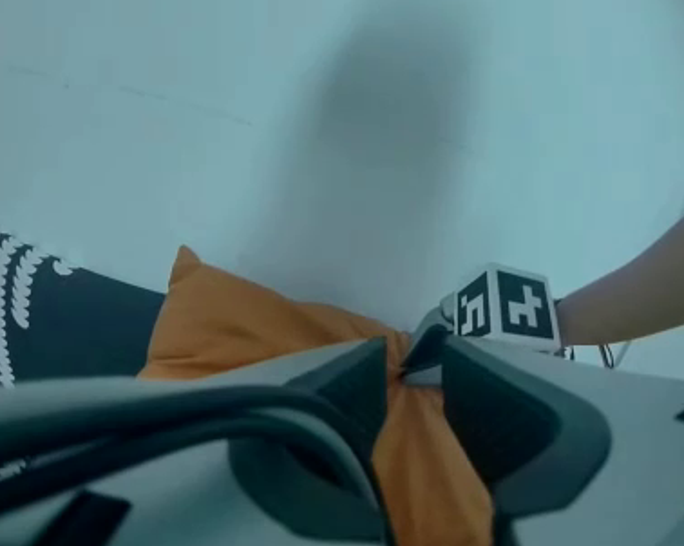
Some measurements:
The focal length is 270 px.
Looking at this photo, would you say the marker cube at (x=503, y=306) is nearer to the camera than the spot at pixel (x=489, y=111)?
Yes.
